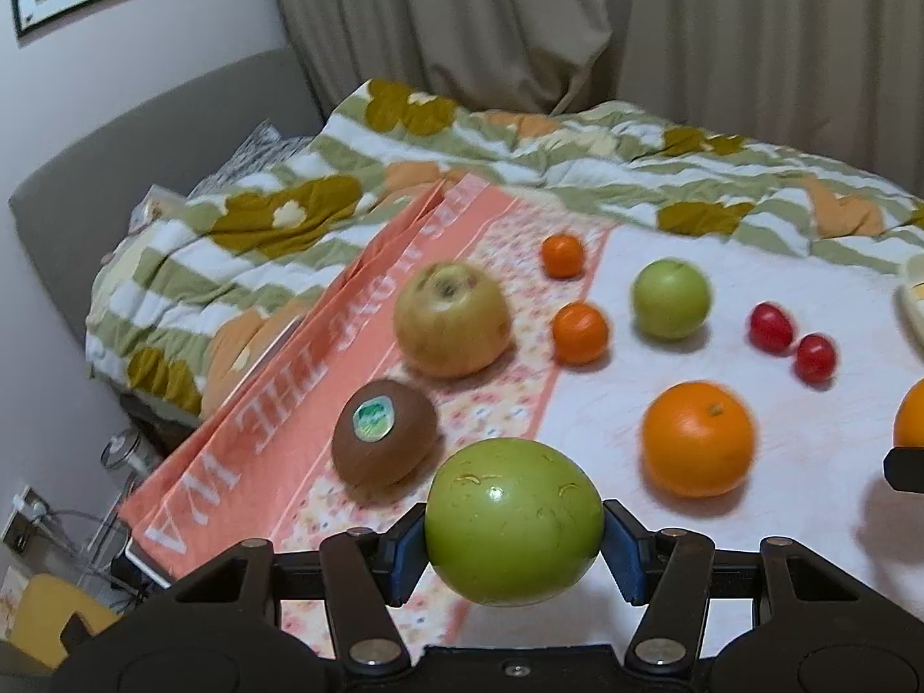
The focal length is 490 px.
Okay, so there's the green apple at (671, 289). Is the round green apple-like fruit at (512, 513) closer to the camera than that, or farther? closer
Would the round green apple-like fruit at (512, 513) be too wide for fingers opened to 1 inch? yes
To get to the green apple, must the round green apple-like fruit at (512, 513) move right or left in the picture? right
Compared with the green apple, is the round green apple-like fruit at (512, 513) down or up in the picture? down
